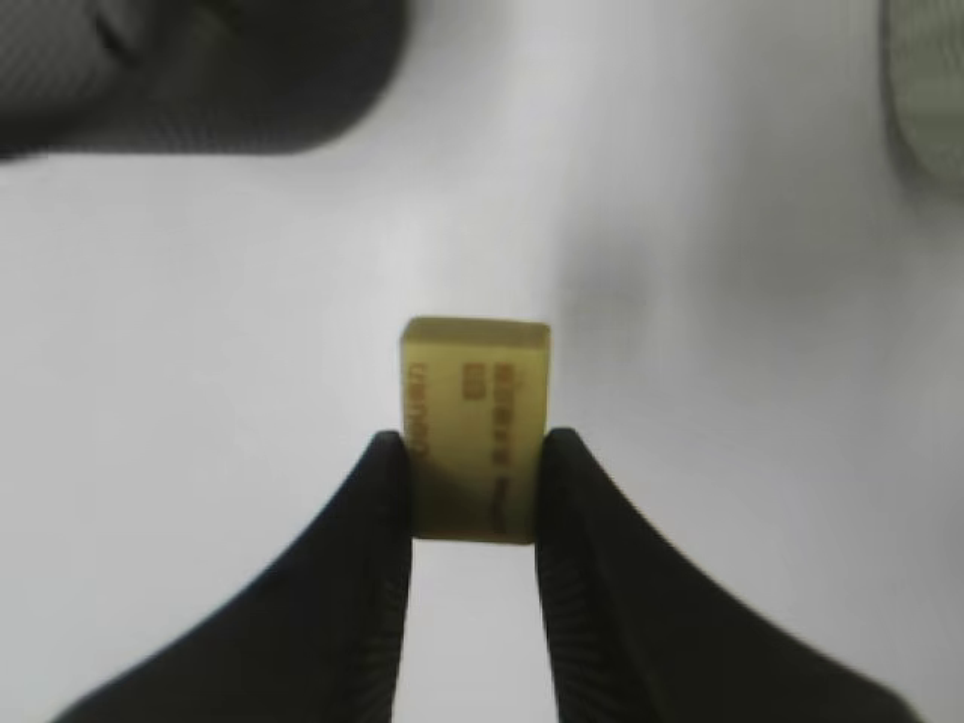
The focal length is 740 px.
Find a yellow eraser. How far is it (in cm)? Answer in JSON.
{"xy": [478, 424], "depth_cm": 10.8}
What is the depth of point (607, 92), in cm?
16.8
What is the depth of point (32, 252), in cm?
20.3
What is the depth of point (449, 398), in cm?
10.7
